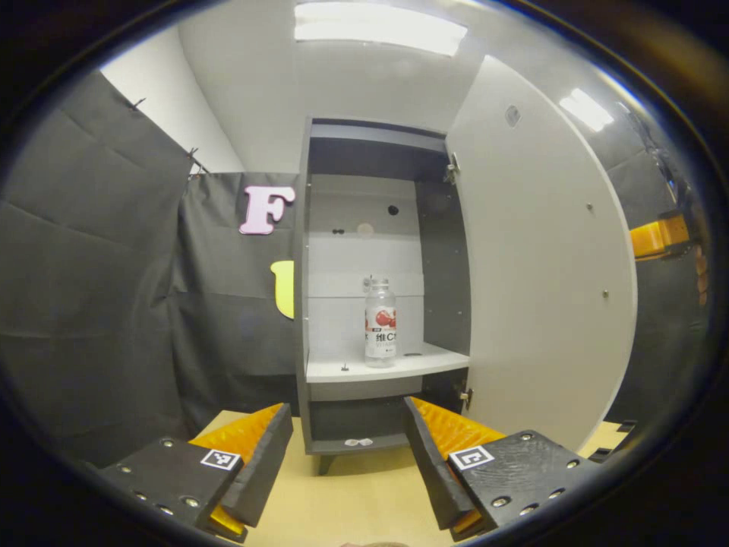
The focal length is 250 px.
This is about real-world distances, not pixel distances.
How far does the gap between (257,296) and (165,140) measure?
1.097 m

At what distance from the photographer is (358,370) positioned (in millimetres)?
466

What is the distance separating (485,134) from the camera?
0.386 meters

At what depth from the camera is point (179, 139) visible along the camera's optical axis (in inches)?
47.77

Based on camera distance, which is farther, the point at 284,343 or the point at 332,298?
the point at 284,343

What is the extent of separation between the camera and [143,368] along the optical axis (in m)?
0.574

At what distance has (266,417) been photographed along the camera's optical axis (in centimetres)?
10.6

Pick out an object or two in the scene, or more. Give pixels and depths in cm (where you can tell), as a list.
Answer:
- cabinet (379, 152): 58.3 cm
- wooden table (348, 501)
- bottle (380, 323): 48.0 cm

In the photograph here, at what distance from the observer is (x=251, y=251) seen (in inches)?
42.67

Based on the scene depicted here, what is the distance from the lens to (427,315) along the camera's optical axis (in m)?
0.735

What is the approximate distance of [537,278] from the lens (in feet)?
1.037

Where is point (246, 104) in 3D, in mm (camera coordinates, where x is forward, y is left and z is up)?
(1676, 1133, 1985)

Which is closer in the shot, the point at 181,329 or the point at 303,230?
the point at 303,230

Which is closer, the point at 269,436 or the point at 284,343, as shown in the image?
the point at 269,436

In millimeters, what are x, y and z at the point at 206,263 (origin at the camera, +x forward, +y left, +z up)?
(970, 739, 58)

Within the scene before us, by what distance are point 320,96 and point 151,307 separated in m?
2.428

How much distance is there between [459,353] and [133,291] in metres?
1.139

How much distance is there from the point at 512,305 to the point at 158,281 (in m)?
1.240
